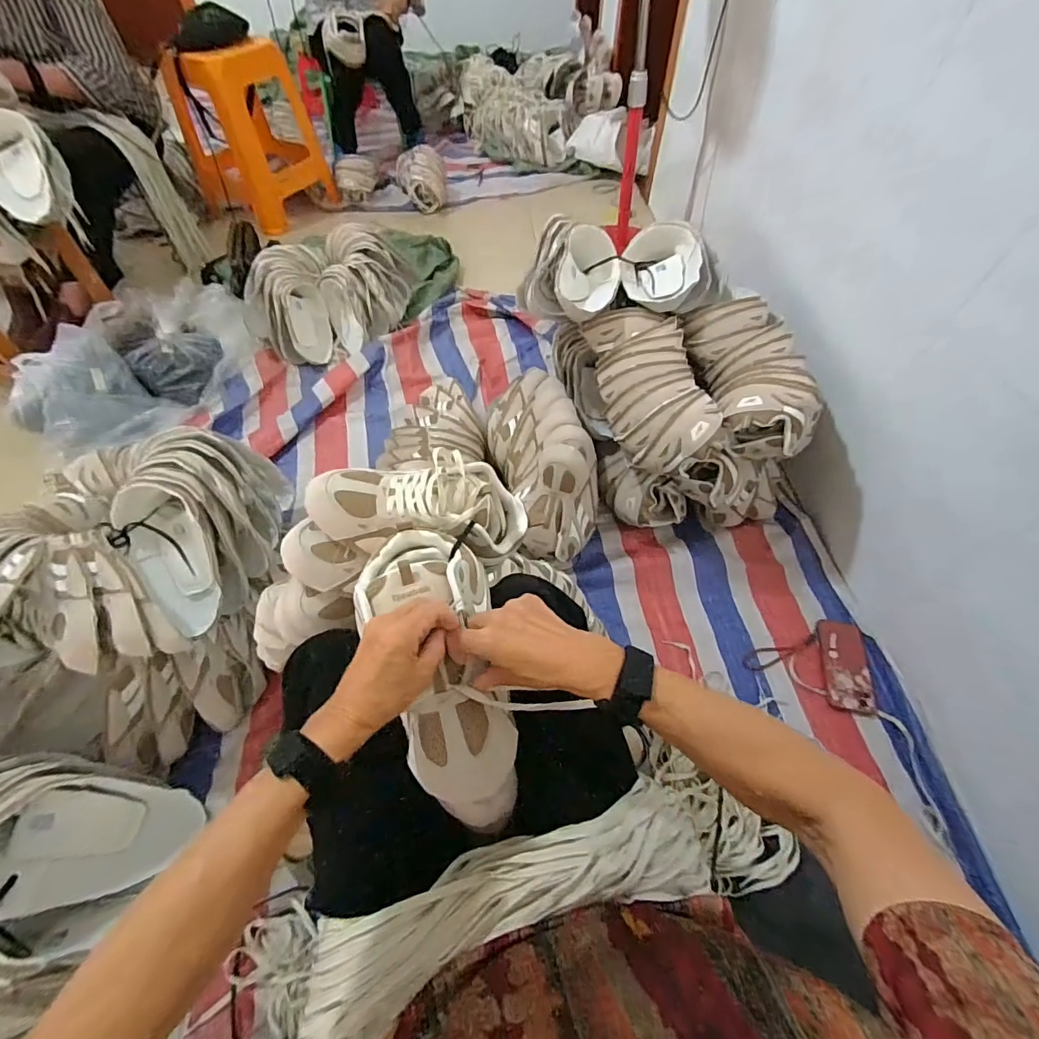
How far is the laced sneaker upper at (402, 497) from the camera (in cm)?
56.7
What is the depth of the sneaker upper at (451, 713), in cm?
44.9
